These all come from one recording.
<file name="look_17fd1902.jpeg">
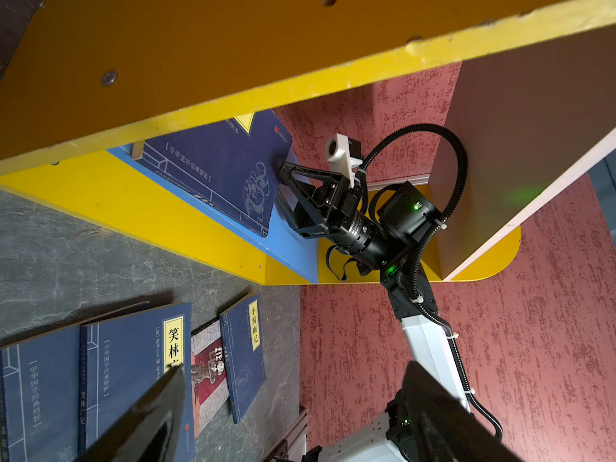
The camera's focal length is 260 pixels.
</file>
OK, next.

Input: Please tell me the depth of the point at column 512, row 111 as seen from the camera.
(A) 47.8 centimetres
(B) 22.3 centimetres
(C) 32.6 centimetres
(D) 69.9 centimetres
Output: B
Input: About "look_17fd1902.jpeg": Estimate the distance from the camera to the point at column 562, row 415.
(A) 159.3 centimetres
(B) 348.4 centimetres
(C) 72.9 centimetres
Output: C
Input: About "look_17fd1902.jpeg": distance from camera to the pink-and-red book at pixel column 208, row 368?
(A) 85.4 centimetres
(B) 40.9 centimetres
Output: B
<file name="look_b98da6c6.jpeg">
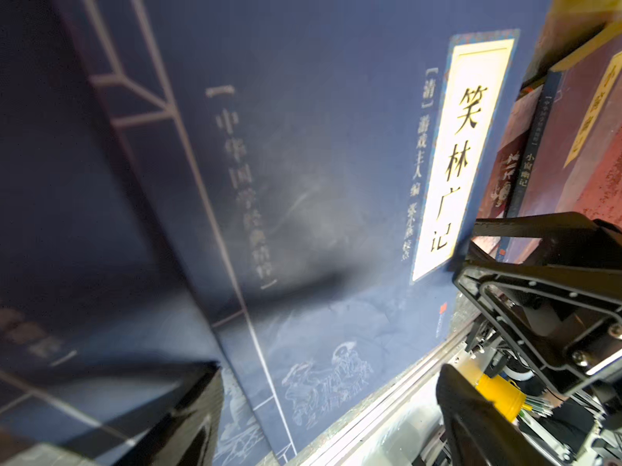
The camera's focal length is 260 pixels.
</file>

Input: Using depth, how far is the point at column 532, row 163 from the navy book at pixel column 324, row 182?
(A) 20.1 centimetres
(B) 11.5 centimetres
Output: A
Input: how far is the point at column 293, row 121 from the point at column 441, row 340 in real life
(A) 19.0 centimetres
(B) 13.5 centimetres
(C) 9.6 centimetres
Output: A
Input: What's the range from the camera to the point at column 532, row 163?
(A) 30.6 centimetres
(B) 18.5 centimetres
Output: B
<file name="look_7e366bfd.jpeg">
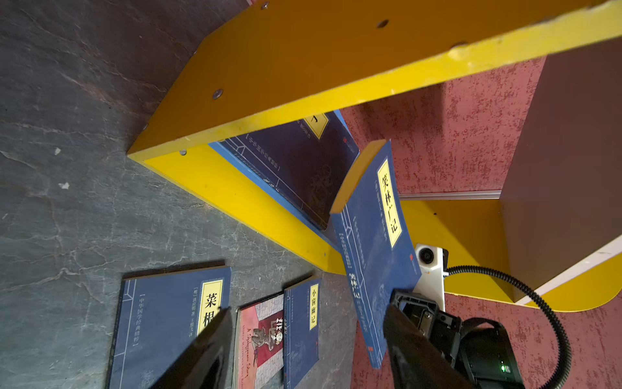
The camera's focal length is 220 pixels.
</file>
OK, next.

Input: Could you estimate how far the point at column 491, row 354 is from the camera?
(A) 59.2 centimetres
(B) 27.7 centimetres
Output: B
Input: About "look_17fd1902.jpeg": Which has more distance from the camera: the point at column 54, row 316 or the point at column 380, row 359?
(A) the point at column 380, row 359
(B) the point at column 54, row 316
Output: A
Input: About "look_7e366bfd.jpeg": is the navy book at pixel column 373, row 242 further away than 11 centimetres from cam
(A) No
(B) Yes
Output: B
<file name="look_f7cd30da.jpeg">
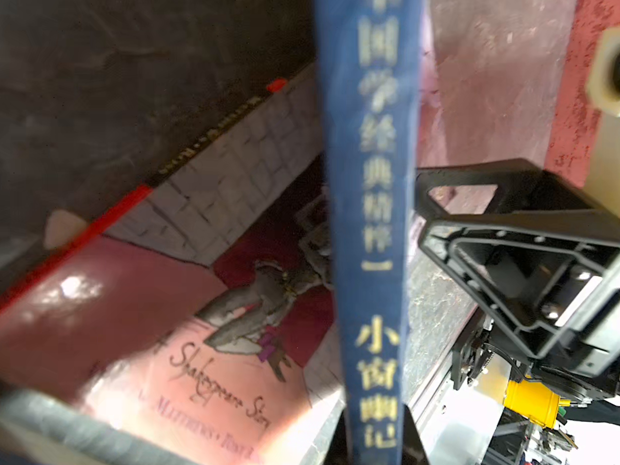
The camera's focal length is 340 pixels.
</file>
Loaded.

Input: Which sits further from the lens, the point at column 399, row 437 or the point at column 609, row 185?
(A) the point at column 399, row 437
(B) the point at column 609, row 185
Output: B
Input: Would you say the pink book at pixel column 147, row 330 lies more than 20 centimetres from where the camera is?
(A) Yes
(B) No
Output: B
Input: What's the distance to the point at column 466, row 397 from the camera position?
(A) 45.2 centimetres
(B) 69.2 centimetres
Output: A
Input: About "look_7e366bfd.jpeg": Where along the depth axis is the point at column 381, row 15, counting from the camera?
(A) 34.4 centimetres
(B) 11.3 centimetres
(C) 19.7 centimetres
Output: B
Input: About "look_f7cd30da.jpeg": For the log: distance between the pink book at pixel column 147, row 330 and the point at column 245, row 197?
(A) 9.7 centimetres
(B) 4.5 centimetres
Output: B
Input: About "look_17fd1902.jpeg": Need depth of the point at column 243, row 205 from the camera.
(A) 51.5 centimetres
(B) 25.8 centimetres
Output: B
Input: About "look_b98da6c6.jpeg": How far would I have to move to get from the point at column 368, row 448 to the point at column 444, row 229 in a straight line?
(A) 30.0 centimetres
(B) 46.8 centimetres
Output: A
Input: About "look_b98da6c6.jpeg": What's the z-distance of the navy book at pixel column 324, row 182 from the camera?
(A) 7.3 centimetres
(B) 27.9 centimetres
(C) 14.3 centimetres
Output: A
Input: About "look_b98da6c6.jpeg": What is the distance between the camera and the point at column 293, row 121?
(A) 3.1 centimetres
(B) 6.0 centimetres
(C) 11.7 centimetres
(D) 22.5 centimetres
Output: B
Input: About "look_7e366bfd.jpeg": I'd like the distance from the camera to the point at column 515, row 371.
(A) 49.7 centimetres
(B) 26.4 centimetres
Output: B
